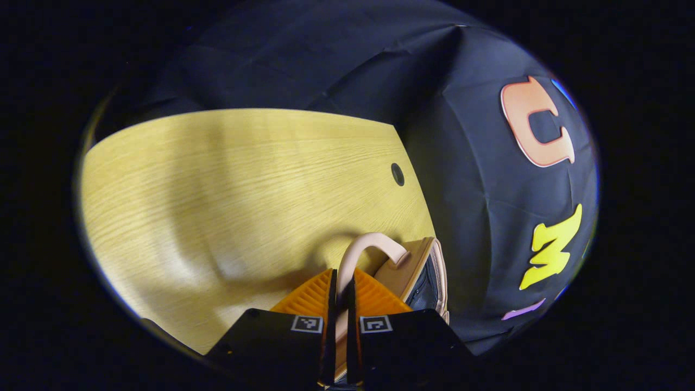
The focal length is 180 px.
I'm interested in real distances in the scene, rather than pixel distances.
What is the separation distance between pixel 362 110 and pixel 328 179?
1.256 feet

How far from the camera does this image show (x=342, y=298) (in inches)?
4.26

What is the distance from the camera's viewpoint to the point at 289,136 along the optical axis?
15.4 cm

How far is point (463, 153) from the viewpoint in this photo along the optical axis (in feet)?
1.141

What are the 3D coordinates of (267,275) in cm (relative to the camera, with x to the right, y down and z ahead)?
(-6.1, 6.7, 10.9)

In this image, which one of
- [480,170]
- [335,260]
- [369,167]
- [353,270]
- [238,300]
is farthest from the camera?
[480,170]

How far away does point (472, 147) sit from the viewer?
328 mm

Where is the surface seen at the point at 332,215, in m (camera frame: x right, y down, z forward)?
(-0.015, 0.021, 0.176)

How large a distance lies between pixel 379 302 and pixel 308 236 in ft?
0.289

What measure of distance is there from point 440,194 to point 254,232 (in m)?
0.457

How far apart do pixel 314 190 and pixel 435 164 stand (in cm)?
37.1

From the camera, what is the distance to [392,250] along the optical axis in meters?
0.171

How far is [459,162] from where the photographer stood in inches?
14.33

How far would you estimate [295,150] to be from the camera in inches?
6.17

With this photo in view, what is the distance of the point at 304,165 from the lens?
6.36 inches

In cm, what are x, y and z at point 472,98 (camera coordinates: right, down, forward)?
(31.0, -27.9, 26.9)

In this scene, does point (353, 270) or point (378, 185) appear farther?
point (378, 185)

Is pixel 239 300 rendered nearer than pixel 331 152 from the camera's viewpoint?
Yes

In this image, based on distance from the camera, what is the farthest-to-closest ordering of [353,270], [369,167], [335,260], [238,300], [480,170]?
1. [480,170]
2. [369,167]
3. [335,260]
4. [353,270]
5. [238,300]

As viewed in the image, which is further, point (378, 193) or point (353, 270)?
point (378, 193)

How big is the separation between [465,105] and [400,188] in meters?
0.303

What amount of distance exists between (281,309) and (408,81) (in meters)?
0.539

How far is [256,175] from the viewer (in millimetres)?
123
